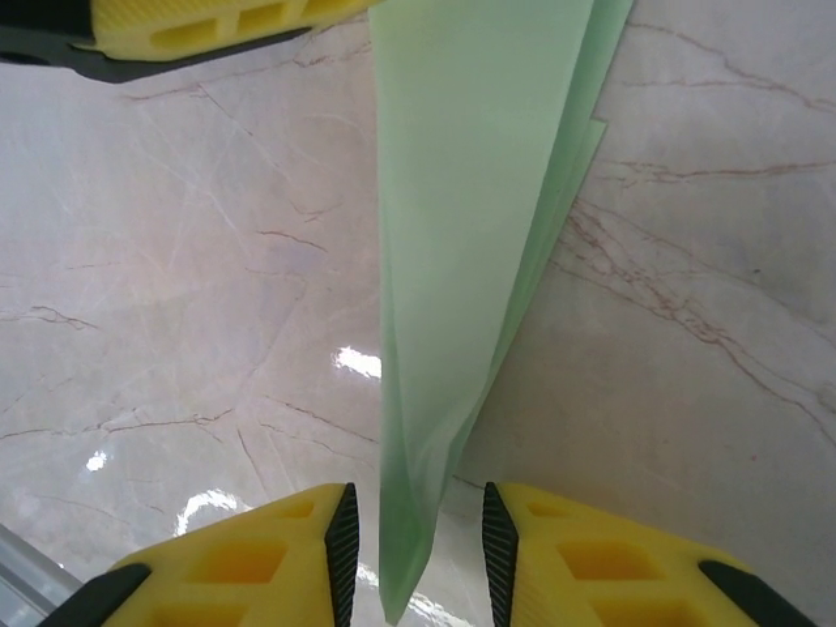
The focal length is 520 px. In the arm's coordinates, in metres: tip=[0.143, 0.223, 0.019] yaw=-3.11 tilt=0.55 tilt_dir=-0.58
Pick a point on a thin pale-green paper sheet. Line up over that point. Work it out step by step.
Thin pale-green paper sheet: pixel (489, 84)
Spot straight below the gripper: (439, 487)
Error right in the picture ≈ 0.010 m
Error up in the picture ≈ 0.074 m
Picture right, in the arm's axes = (cos(yaw), sin(yaw)) = (cos(-3.11), sin(-3.11)) = (-1.000, -0.032)
Picture up, in the arm's axes = (-sin(yaw), cos(yaw)) = (0.032, -1.000)
Move = error right × picture right + error up × picture up = 0.010 × (-1.000, -0.032) + 0.074 × (0.032, -1.000) = (-0.008, -0.074) m
Goal = tip + move = (0.143, 0.223) + (-0.008, -0.074) = (0.135, 0.149) m
Length of the move = √((-0.008)² + (-0.074)²) = 0.074 m
Lined up to begin with (within 0.02 m)? 0.074 ≥ 0.02, so no
